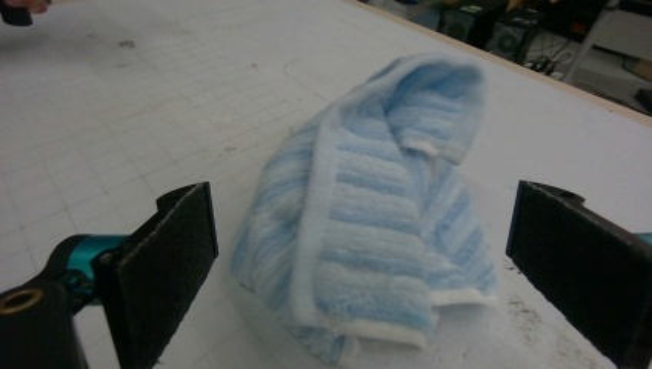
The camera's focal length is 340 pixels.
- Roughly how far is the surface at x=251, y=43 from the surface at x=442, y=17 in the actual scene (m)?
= 1.429
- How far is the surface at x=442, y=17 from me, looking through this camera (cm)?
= 153.8
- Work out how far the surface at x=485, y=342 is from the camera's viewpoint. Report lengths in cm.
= 16.9
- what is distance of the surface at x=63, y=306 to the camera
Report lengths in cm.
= 5.2
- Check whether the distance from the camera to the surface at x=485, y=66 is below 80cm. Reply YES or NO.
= YES
